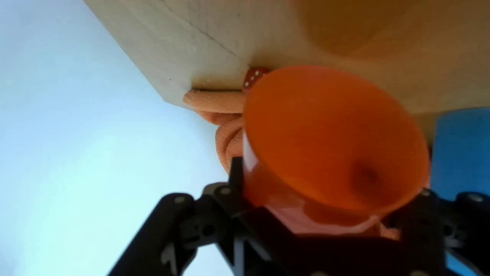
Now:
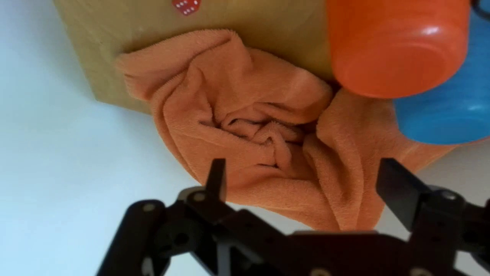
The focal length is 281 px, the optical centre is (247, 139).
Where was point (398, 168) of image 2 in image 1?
on the gripper
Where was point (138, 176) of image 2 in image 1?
[202, 173]
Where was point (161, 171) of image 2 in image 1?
[223, 170]
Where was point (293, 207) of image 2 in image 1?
hidden
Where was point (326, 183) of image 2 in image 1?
hidden
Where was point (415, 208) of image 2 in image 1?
on the gripper
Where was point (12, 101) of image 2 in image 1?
[96, 101]
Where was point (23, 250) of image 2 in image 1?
[110, 228]
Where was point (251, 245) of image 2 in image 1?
on the gripper
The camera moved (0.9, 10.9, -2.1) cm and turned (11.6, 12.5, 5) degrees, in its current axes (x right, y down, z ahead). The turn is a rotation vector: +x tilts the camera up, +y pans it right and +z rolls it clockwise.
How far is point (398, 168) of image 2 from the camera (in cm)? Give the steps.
Match in image 1: it moves with the camera, so can't triangulate
Estimated depth ≈ 14.1 cm
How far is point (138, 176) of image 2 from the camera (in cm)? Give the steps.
Match in image 1: (202, 173)
Lens distortion: small
Corrected for the turn = (202, 173) rotated by (-11.6, -12.5, -5) degrees = (138, 245)
Parallax in y = 245 - 176 = 69 px
Pixels from centre = 245 - 139 = 106 px
Depth = (focal length · move down - pixels from centre · move ahead) / parallax = (281 · 10.9 - 106 · (-2.1)) / 69 = (3062.9 - (-222.6)) / 69 = 3285.5 / 69 = 47.6 cm
